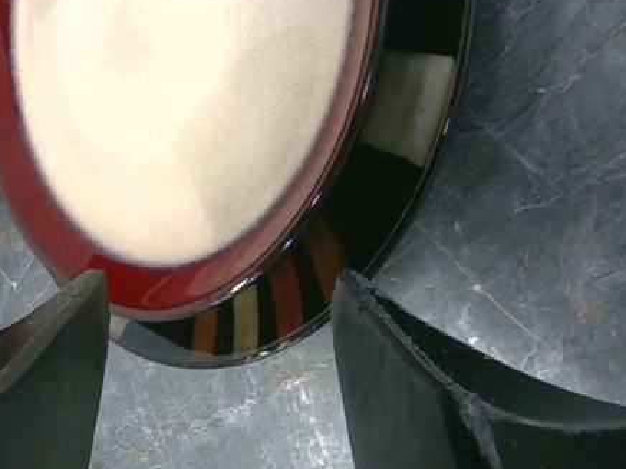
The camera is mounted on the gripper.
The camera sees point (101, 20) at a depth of 21.6 cm.
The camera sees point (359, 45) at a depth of 14.4 cm.
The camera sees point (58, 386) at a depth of 9.9 cm.
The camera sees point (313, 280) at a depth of 17.4 cm.
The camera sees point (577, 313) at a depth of 15.8 cm.
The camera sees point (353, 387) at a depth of 12.8 cm.
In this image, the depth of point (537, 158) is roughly 16.0 cm.
